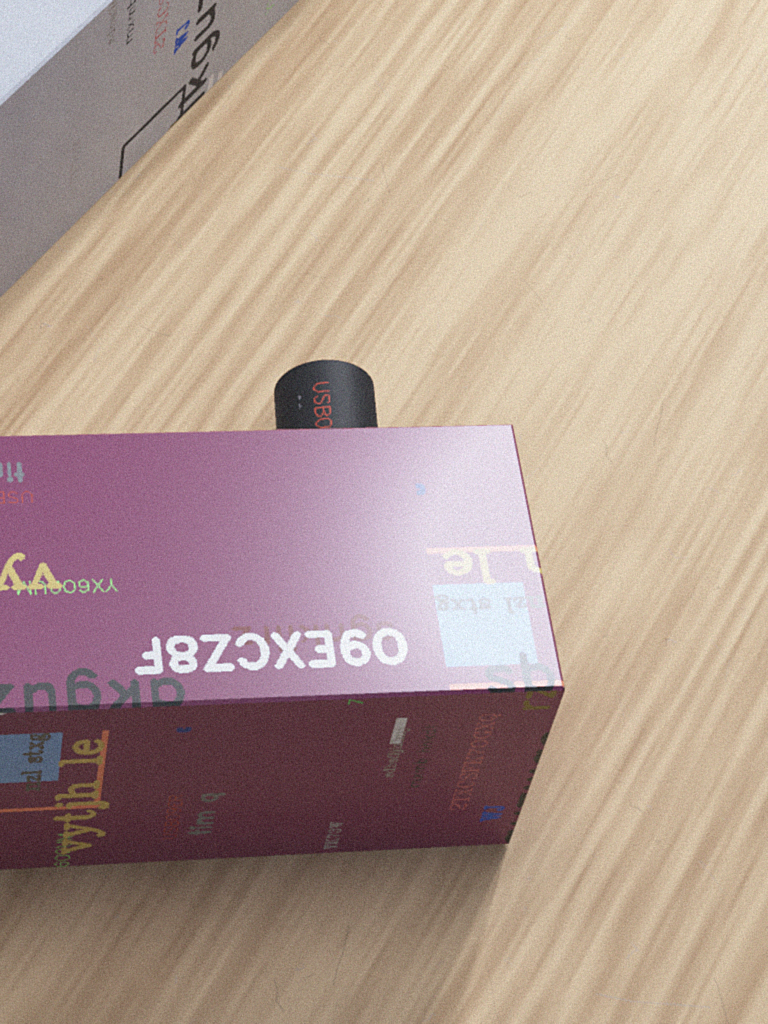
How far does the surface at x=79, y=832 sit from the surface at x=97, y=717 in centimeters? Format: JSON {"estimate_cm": 5.0}
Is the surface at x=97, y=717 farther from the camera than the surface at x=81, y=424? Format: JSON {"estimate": false}
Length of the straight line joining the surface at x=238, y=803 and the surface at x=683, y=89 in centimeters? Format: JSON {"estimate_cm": 29.4}
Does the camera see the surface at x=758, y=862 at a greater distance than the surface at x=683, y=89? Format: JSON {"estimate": false}
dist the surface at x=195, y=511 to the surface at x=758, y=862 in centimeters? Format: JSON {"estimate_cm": 16.5}
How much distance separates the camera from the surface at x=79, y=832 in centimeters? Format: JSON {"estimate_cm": 65.2}
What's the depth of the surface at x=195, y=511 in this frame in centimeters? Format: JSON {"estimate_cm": 64.1}
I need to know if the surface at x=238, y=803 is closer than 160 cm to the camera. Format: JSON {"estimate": true}
